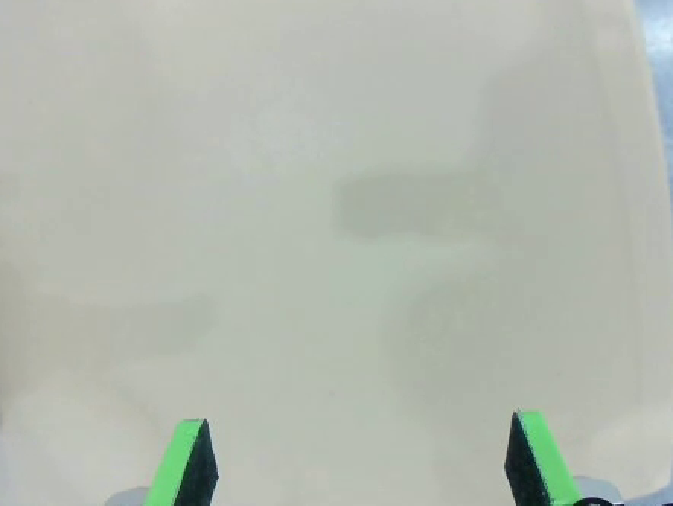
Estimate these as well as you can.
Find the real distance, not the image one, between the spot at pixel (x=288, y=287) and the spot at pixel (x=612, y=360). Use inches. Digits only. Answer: 7.8
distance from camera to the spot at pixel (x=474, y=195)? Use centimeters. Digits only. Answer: 27.6
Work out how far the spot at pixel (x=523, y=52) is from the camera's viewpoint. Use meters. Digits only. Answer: 0.249
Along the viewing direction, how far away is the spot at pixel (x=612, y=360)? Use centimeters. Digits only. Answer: 30.0
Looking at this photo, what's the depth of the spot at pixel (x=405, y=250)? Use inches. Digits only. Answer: 11.4
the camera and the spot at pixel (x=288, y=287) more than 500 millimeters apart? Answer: no
